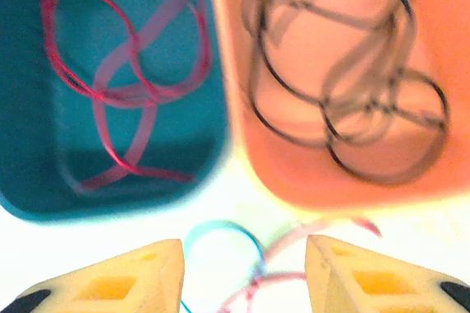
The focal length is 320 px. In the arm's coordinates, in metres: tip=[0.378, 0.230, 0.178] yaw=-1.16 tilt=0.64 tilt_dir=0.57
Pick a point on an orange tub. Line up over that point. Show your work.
Orange tub: at (457, 44)
Where the gripper would land: (269, 214)
Gap right in the image: about 0.134 m
Gap up in the image: about 0.112 m
Image right, in the arm's axes = (cos(yaw), sin(yaw)) = (cos(-1.16), sin(-1.16)) = (0.399, -0.917)
Image up, in the arm's axes = (-sin(yaw), cos(yaw)) = (0.917, 0.399)
Move = gap right * image right + gap up * image up = 0.134 * (0.399, -0.917) + 0.112 * (0.917, 0.399) = (0.156, -0.078) m
New position = tip + move = (0.378, 0.230) + (0.156, -0.078) = (0.534, 0.152) m
Length of the move = sqrt(0.156^2 + (-0.078)^2) = 0.174 m
Lined up already (within 0.02 m)? 0.174 >= 0.02, so no
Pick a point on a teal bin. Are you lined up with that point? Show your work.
Teal bin: at (43, 143)
Where the gripper would land: (269, 214)
Gap right in the image: about -0.177 m
Gap up in the image: about 0.059 m
Image right, in the arm's axes = (cos(yaw), sin(yaw)) = (cos(-1.16), sin(-1.16)) = (0.399, -0.917)
Image up, in the arm's axes = (-sin(yaw), cos(yaw)) = (0.917, 0.399)
Move = gap right * image right + gap up * image up = -0.177 * (0.399, -0.917) + 0.059 * (0.917, 0.399) = (-0.017, 0.186) m
New position = tip + move = (0.378, 0.230) + (-0.017, 0.186) = (0.361, 0.416) m
Length of the move = sqrt((-0.017)^2 + 0.186^2) = 0.187 m
Lined up (within 0.02 m)? 0.187 >= 0.02, so no
